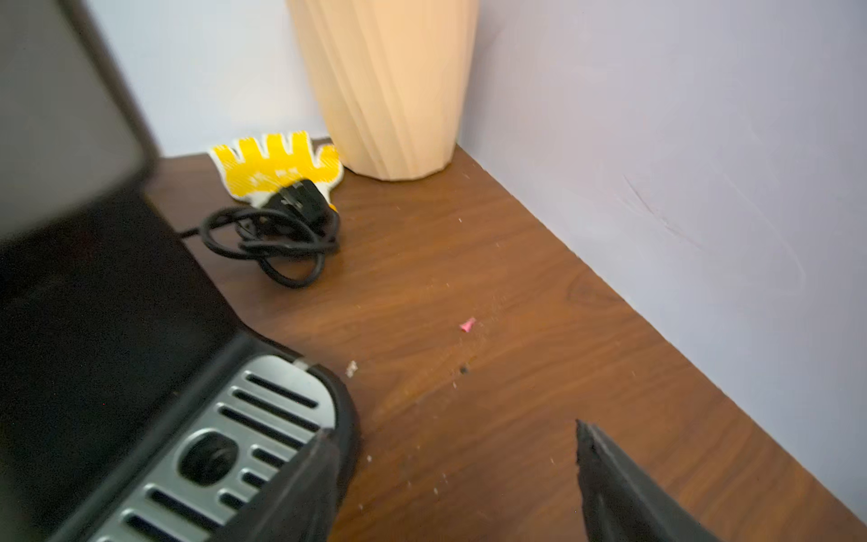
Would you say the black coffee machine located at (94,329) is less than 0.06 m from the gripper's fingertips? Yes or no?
no

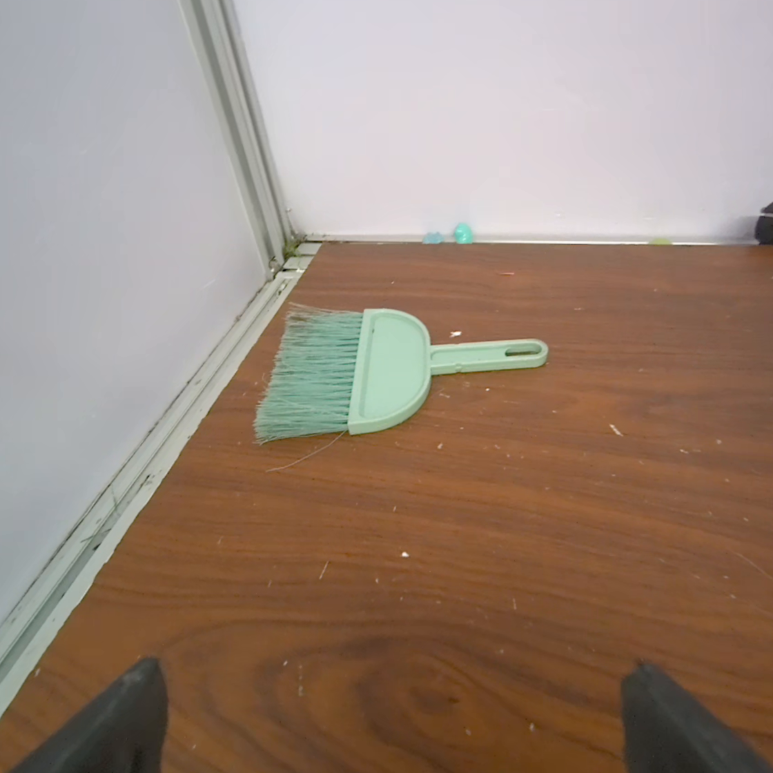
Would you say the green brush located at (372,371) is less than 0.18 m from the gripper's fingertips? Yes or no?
no

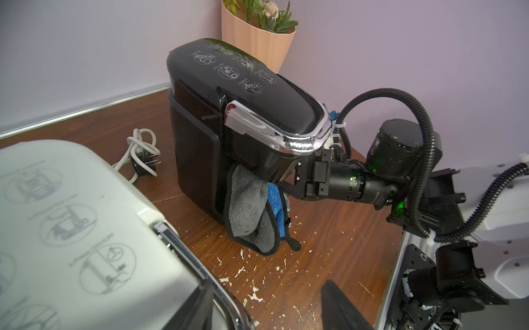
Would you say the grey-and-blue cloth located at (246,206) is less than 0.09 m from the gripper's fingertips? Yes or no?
no

